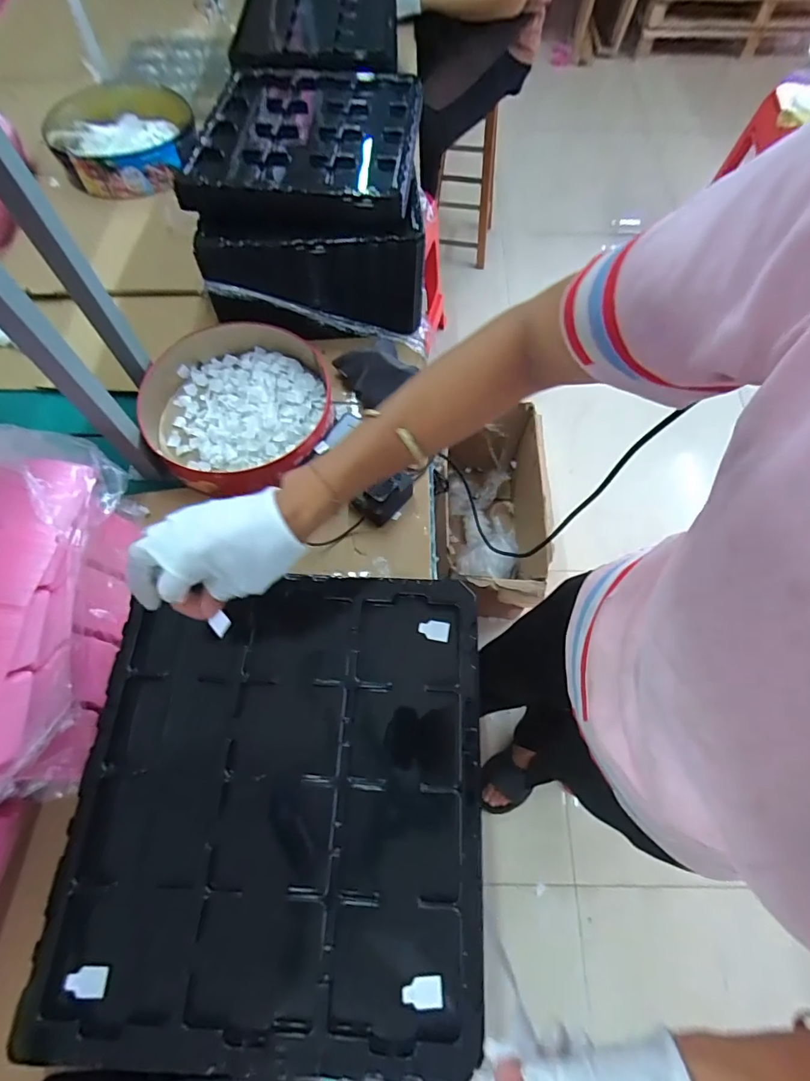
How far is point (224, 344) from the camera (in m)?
0.720
